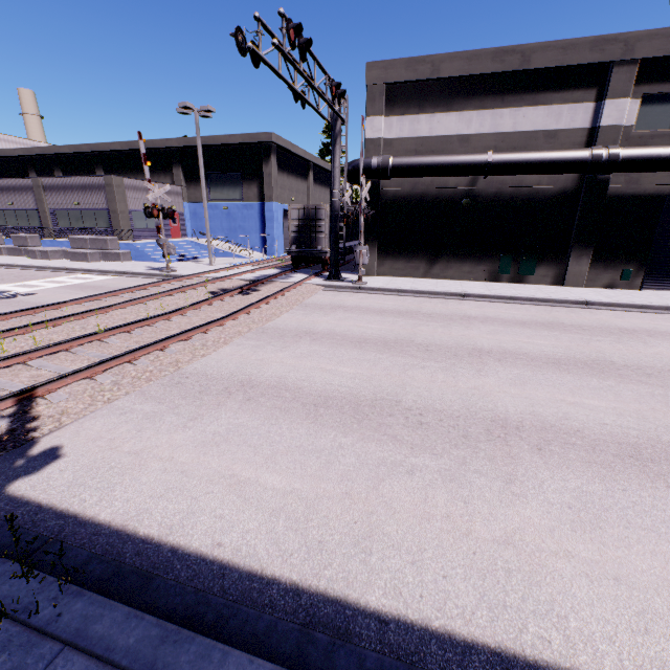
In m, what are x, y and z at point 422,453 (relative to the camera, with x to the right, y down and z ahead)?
(1.31, 1.77, 5.00)

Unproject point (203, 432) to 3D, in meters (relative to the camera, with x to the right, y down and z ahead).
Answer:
(-2.13, 1.59, 5.43)

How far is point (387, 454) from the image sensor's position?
16.3 feet

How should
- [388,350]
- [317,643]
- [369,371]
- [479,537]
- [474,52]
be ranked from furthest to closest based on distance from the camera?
[474,52] → [388,350] → [369,371] → [479,537] → [317,643]

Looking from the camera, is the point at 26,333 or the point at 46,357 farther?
the point at 26,333

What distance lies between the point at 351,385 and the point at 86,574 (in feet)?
16.1

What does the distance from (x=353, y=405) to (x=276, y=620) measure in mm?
3752

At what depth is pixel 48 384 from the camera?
20.4 ft

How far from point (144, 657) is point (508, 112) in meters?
21.7

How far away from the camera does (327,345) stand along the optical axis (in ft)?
30.8

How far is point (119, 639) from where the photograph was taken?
8.15 ft

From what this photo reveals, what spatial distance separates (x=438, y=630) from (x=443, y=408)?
12.4 feet

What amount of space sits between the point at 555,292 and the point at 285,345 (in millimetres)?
14044

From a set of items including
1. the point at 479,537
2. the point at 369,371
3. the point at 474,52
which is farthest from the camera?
the point at 474,52

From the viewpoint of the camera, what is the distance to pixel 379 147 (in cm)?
1827

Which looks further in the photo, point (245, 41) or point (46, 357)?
point (245, 41)

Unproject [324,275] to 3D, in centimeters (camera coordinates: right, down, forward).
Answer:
(-67, -360, 2041)

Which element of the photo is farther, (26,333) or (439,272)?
(439,272)

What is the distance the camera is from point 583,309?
1409 centimetres

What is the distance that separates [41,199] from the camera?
29.3 meters

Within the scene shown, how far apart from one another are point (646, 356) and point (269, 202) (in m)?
30.1

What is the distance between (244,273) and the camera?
802 inches

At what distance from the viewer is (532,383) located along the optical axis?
731 centimetres
